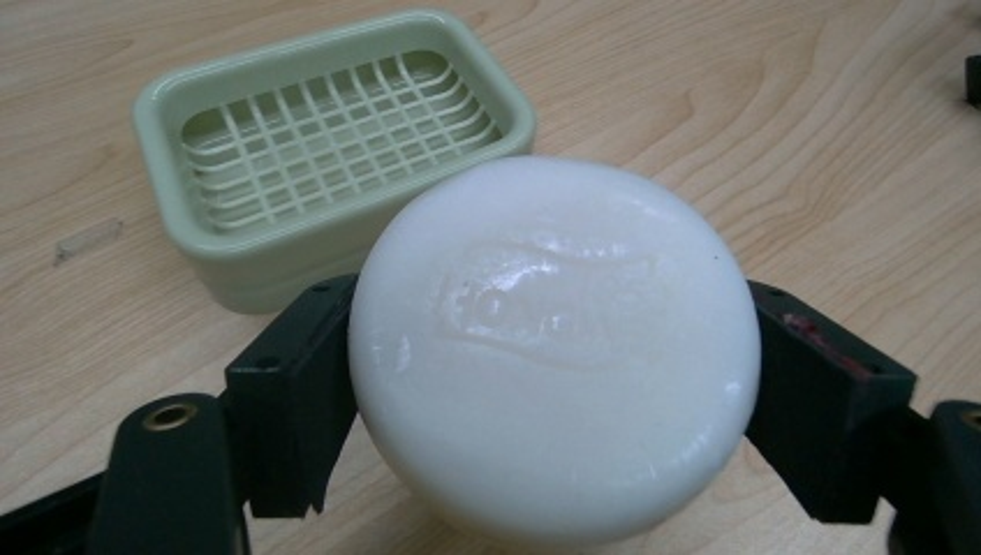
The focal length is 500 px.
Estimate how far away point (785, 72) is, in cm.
24.6
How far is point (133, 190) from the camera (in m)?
0.185
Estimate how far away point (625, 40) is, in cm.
25.0
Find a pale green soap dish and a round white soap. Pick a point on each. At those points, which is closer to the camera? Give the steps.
Pale green soap dish: pixel (336, 151), depth ≈ 17.9 cm
Round white soap: pixel (556, 359), depth ≈ 7.0 cm
Compare the depths: 7.0 < 17.9
Closer: round white soap
